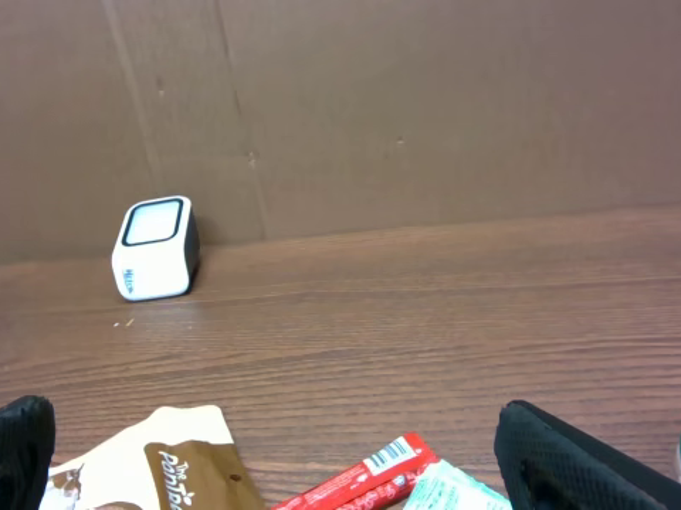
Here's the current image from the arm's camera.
The white barcode label at pixel x=397, y=452 appears at a camera distance of 29.0 centimeters.
I need to move sideways to line up with the white barcode label at pixel x=397, y=452, and the move is 7.5 centimeters to the right.
To line the gripper up with the white barcode label at pixel x=397, y=452 in its own frame, it must move 16.5 centimeters down.
The Euclidean distance from the gripper fingertips to the thin red packet is 21.4 centimeters.
